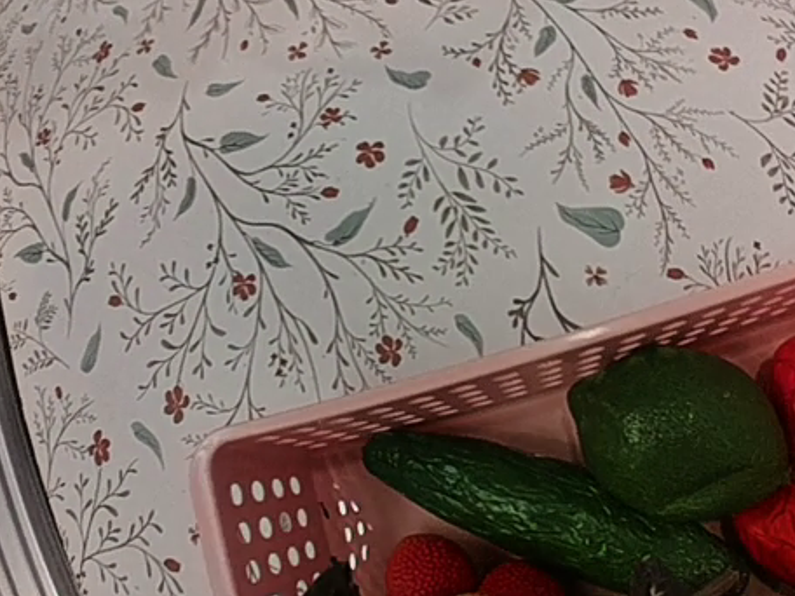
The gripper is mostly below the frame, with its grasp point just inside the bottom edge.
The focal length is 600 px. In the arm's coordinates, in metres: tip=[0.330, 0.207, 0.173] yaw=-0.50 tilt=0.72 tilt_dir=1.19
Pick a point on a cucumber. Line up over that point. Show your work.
Cucumber: at (541, 507)
Going straight down, the gripper lands at: (526, 509)
Gap right in the image ≈ 0.005 m
Gap up in the image ≈ 0.001 m
Image right, in the arm's axes = (cos(yaw), sin(yaw)) = (cos(-0.50), sin(-0.50)) = (0.878, -0.479)
Image up, in the arm's axes = (-sin(yaw), cos(yaw)) = (0.479, 0.878)
Move = gap right × image right + gap up × image up = 0.005 × (0.878, -0.479) + 0.001 × (0.479, 0.878) = (0.005, -0.002) m
Target = tip + move = (0.330, 0.207) + (0.005, -0.002) = (0.335, 0.205) m
Distance to move = √(0.005² + (-0.002)²) = 0.005 m
Lined up already (within 0.02 m)? 0.005 < 0.02, so yes
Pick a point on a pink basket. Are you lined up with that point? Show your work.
Pink basket: at (285, 495)
Going straight down, the gripper lands at: (526, 509)
Gap right in the image ≈ -0.097 m
Gap up in the image ≈ 0.004 m
Image right, in the arm's axes = (cos(yaw), sin(yaw)) = (cos(-0.50), sin(-0.50)) = (0.878, -0.479)
Image up, in the arm's axes = (-sin(yaw), cos(yaw)) = (0.479, 0.878)
Move = gap right × image right + gap up × image up = -0.097 × (0.878, -0.479) + 0.004 × (0.479, 0.878) = (-0.083, 0.050) m
Target = tip + move = (0.330, 0.207) + (-0.083, 0.050) = (0.247, 0.257) m
Distance to move = √((-0.083)² + 0.050²) = 0.097 m
Lined up (within 0.02 m)? 0.097 ≥ 0.02, so no
